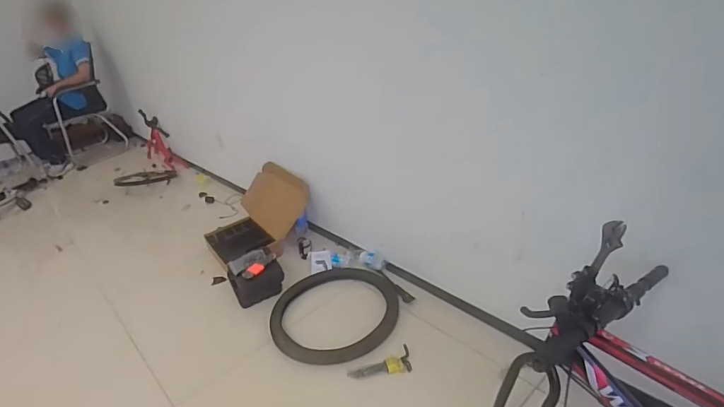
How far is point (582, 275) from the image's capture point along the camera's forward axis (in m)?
0.845

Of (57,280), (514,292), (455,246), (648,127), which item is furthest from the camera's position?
(57,280)

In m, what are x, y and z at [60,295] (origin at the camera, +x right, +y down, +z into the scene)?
(-1.509, 0.462, 2.153)

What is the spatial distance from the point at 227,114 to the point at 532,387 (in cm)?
206.4

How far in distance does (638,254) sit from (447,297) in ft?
2.250

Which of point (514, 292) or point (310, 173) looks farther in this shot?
point (310, 173)

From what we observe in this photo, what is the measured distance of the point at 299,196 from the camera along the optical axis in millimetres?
1985

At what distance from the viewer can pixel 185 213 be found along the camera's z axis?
2558 millimetres

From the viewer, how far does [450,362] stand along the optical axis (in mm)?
1328

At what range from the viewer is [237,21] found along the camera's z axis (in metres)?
2.252

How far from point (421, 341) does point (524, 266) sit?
0.440 meters

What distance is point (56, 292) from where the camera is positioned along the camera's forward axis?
216.9 centimetres

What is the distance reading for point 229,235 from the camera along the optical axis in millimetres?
2112

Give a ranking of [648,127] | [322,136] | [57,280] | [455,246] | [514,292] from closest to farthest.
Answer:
[648,127]
[514,292]
[455,246]
[322,136]
[57,280]

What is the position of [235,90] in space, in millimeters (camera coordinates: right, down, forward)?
(-702, -628, 2393)

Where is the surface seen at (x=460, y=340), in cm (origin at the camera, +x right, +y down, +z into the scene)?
(32.3, 45.0, 140.8)

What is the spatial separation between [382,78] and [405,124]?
0.700 ft

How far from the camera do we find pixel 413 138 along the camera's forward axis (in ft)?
5.373

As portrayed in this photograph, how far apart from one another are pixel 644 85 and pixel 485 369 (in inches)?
34.46

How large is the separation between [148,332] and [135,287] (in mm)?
399

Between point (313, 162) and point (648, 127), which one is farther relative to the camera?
point (313, 162)

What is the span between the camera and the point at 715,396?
0.736 m
